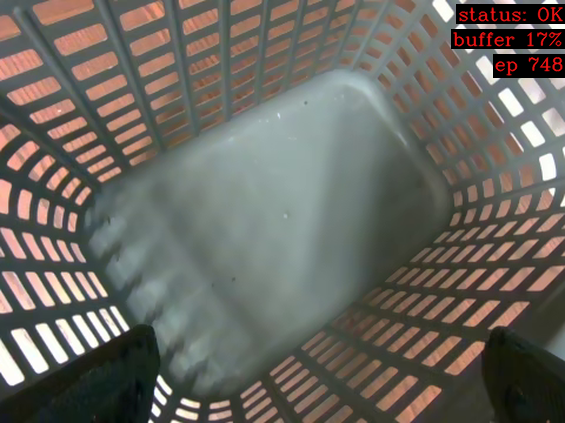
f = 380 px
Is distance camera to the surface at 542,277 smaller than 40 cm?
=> yes
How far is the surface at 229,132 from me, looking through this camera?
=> 37.0 cm
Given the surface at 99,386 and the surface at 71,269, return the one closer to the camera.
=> the surface at 99,386
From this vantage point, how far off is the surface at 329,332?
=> 32.9 cm
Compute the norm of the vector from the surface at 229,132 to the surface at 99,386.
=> 31.5 cm
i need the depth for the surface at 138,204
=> 34.8 cm
